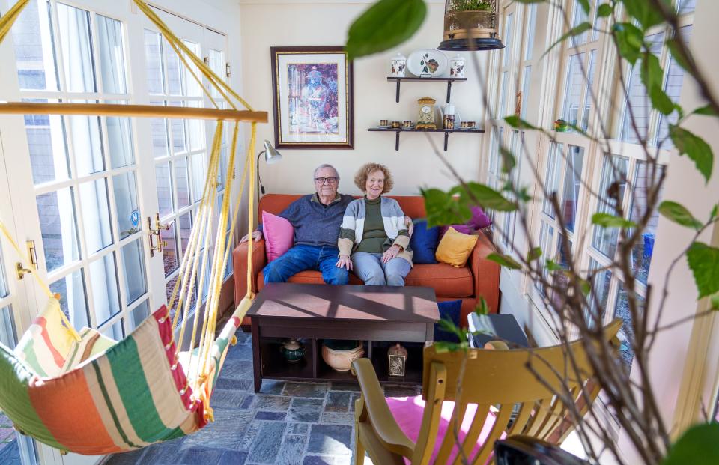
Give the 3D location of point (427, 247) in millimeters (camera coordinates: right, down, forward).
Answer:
(498, 110, 3535)

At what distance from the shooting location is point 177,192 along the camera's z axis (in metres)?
2.87

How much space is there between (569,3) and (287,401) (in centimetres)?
244

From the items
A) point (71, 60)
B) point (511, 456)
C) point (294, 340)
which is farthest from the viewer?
point (294, 340)

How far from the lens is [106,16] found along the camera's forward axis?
7.00ft

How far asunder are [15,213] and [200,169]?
5.61ft

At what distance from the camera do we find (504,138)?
3363 millimetres

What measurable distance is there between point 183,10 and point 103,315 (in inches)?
72.1

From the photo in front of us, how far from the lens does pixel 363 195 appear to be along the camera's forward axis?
4.10 m

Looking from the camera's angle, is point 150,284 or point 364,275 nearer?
point 150,284

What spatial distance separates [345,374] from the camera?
2693mm

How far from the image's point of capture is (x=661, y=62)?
1.48 m

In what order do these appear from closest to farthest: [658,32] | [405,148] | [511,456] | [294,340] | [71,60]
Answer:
[511,456] < [658,32] < [71,60] < [294,340] < [405,148]

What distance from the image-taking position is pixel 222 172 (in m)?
3.64

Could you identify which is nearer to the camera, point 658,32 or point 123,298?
point 658,32

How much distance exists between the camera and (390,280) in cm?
319

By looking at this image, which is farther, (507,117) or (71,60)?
(71,60)

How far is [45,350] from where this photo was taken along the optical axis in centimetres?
143

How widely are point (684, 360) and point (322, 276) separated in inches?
93.2

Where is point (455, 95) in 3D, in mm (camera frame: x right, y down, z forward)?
(790, -1125, 3947)

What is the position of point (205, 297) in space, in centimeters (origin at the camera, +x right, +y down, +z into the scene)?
(-108, 46, 337)

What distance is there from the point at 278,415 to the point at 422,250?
5.21 ft

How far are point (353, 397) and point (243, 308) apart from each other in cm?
125
